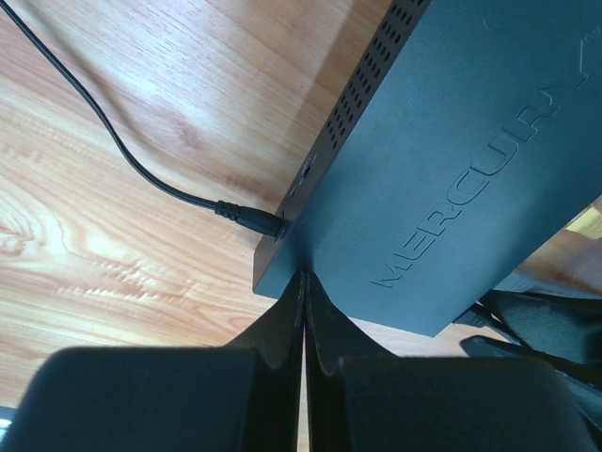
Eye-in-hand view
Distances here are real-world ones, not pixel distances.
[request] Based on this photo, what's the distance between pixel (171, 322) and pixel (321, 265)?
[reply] That's roughly 4.2 inches.
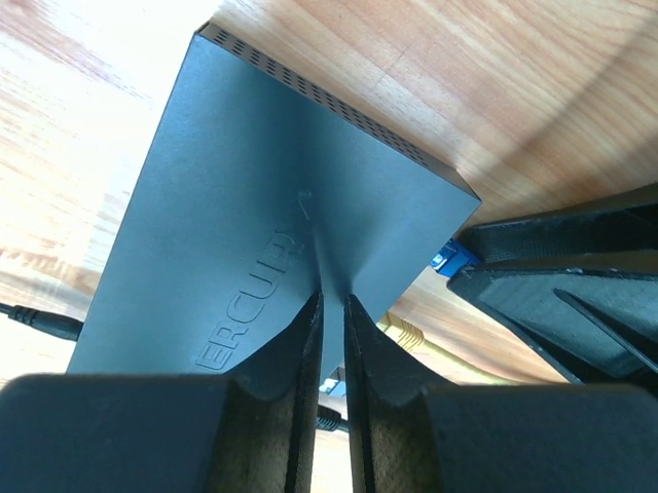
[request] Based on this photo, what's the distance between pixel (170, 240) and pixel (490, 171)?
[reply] That's roughly 4.7 inches.
